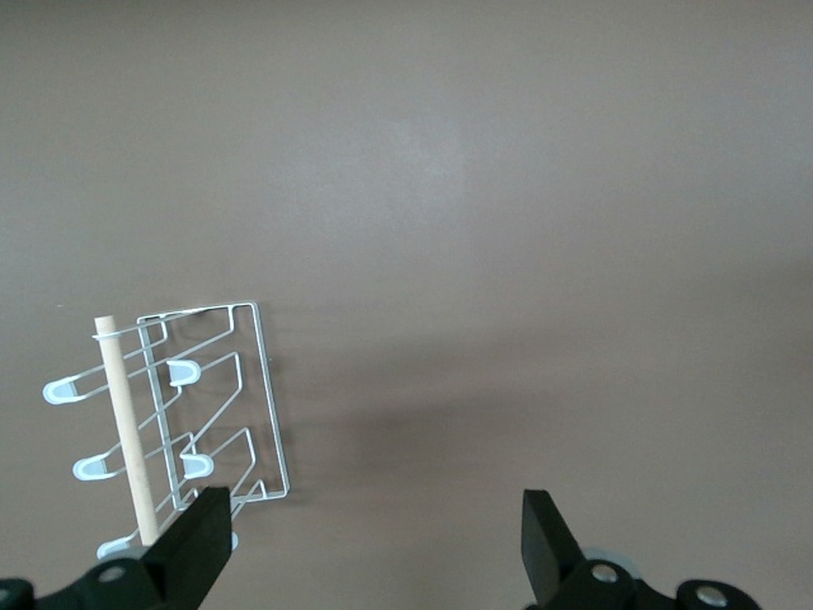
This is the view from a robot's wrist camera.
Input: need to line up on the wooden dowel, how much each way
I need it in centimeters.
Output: Go 22.1 cm to the left and 3.3 cm up.
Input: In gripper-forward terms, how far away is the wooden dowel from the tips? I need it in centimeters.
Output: It's 21.0 cm.
